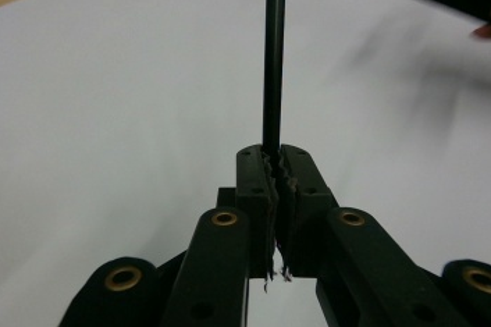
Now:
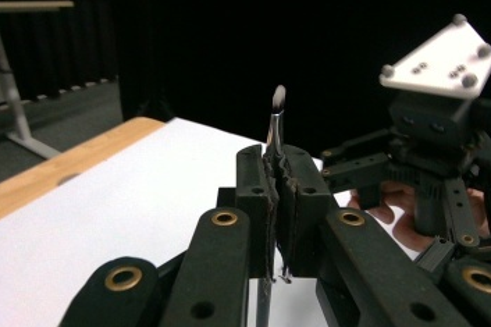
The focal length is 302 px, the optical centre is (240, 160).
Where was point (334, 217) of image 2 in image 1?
on the gripper
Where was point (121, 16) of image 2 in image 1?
out of view
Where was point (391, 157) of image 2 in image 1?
out of view
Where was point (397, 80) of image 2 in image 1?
out of view
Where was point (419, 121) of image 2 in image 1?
out of view
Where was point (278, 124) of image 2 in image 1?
moved
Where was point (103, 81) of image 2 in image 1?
out of view
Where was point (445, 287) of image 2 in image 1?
on the gripper
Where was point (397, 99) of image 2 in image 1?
moved
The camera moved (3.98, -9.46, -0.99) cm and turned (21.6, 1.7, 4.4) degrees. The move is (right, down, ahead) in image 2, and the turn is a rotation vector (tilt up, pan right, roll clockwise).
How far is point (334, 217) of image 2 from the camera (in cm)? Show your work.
Same point in image 1: it moves with the camera, so can't triangulate
Estimated depth ≈ 7.3 cm
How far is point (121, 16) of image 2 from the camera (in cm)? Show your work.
Same point in image 1: out of view, so can't triangulate
Estimated depth ≈ 127.2 cm
